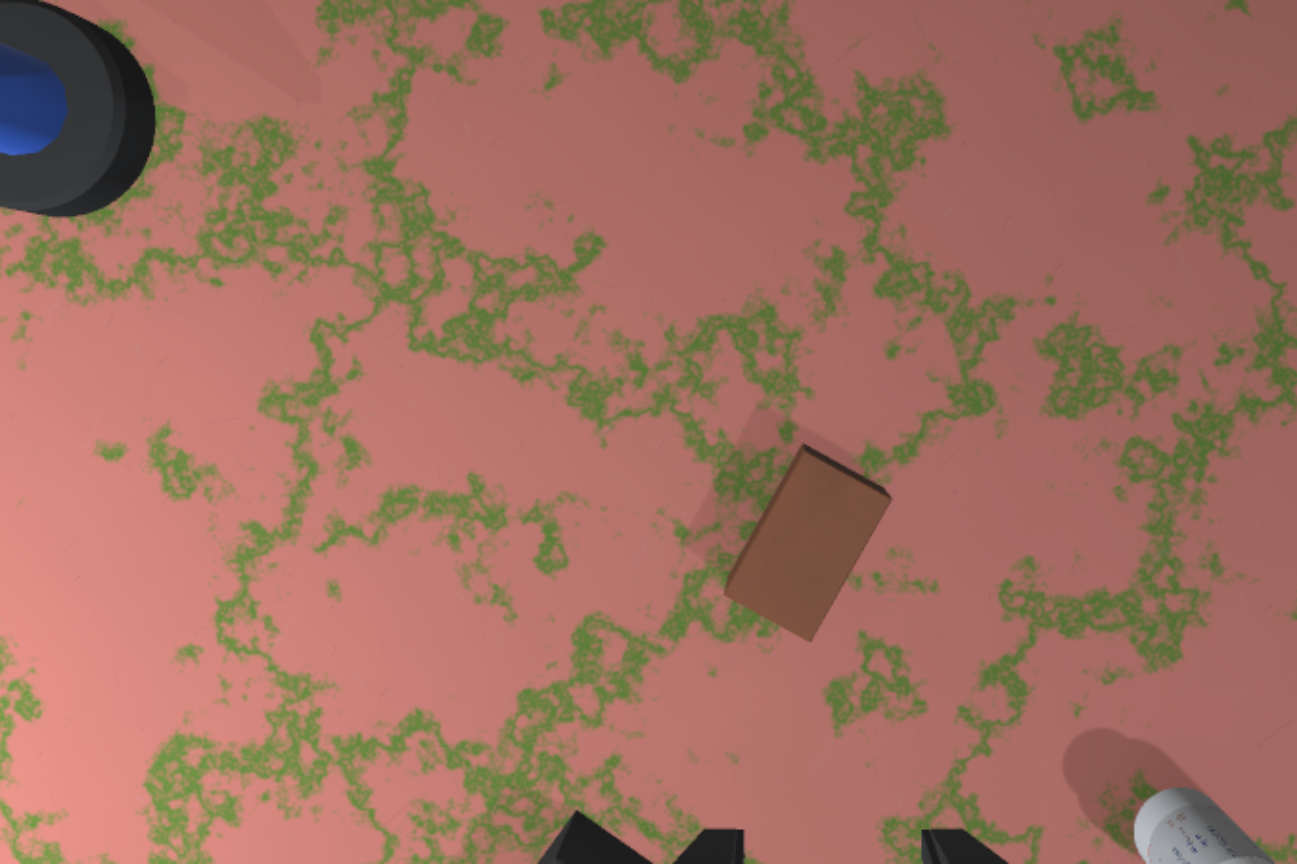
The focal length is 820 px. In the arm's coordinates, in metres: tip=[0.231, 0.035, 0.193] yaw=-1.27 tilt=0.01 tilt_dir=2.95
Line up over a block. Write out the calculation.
Block: at (807, 543)
Spot straight below the gripper: (799, 556)
Error right in the picture ~ 0.004 m
Error up in the picture ~ 0.006 m
Picture right, in the arm's axes = (cos(yaw), sin(yaw)) = (cos(-1.27), sin(-1.27)) = (0.296, -0.955)
Picture up, in the arm's axes = (-sin(yaw), cos(yaw)) = (0.955, 0.296)
Move = error right * picture right + error up * picture up = 0.004 * (0.296, -0.955) + 0.006 * (0.955, 0.296) = (0.007, -0.002) m
Goal = tip + move = (0.231, 0.035) + (0.007, -0.002) = (0.238, 0.033) m
Length of the move = sqrt(0.007**2 + (-0.002)**2) = 0.007 m
Lined up before moving (within 0.02 m)? 0.007 < 0.02, so yes
